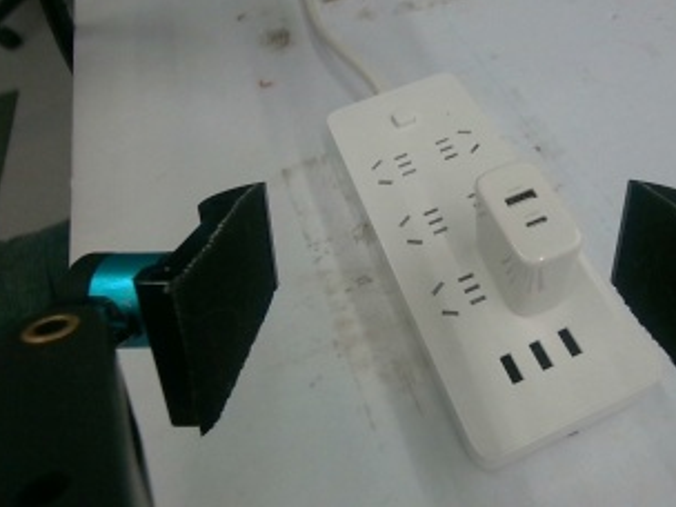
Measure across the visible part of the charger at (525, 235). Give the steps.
Real span ~ 6.2 cm
Endpoints: (489, 169), (560, 298)
Apparent span = sqrt((560 - 489)**2 + (298 - 169)**2) = 147 px
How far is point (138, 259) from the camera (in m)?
0.083
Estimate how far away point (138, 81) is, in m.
0.380
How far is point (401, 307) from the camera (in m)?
0.253
